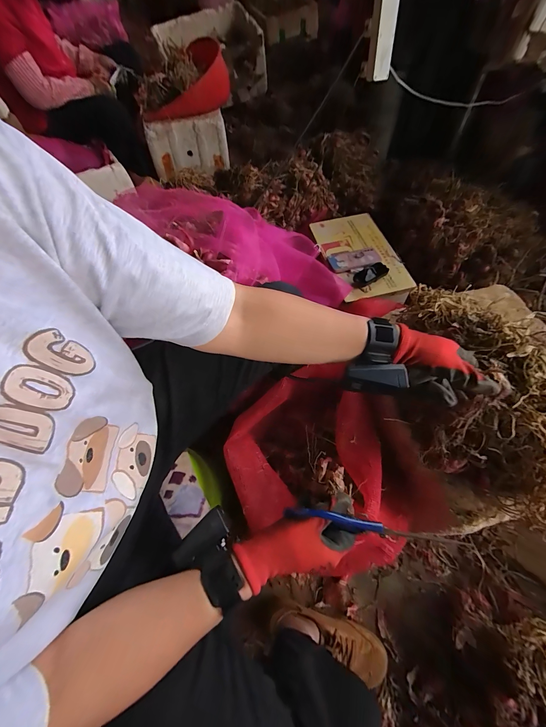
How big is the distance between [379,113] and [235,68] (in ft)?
3.70

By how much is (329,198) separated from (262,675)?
135.2 cm

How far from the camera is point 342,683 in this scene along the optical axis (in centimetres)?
43.8

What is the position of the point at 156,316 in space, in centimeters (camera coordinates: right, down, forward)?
(-10.1, -4.1, 24.3)

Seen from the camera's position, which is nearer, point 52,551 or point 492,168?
point 52,551

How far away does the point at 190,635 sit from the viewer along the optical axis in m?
0.28

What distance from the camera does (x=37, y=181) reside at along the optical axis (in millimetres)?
170

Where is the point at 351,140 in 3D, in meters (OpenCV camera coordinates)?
(0.352, -0.999, 1.258)

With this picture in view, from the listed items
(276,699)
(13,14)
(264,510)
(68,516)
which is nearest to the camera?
(68,516)

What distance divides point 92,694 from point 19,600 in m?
0.14

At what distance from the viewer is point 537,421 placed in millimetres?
392

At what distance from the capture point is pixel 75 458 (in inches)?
9.32

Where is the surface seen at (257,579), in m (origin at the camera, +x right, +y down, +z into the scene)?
(-0.017, 0.237, 0.309)

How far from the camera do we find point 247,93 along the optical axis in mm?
1837

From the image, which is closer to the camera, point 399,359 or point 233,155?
point 399,359

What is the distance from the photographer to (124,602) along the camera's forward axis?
0.29 metres

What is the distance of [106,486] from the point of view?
27.5 cm

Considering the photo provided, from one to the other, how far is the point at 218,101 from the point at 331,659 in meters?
2.06

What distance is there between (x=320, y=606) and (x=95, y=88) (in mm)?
2083

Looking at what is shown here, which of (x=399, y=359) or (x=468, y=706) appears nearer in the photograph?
(x=399, y=359)

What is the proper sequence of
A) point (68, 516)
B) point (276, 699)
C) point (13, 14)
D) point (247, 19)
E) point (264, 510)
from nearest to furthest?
point (68, 516) < point (276, 699) < point (264, 510) < point (13, 14) < point (247, 19)

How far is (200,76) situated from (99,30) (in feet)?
2.19

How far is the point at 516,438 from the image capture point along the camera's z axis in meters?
0.40
